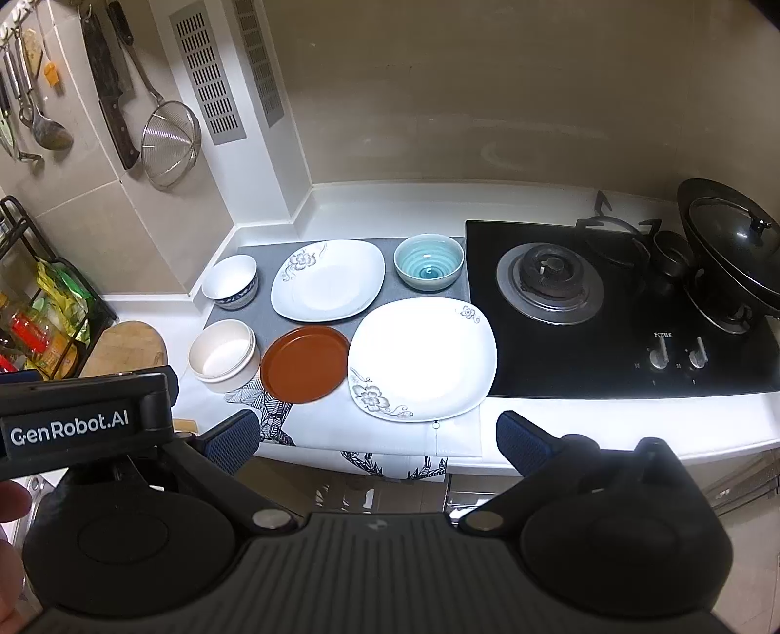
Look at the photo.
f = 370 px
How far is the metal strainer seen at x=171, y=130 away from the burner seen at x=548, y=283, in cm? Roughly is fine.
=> 68cm
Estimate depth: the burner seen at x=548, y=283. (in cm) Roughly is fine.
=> 56cm
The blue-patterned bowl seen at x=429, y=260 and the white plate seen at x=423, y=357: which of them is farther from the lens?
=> the blue-patterned bowl
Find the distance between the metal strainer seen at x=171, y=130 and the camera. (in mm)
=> 472mm
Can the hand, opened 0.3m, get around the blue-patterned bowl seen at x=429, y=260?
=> yes
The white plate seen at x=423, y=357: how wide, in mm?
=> 216mm
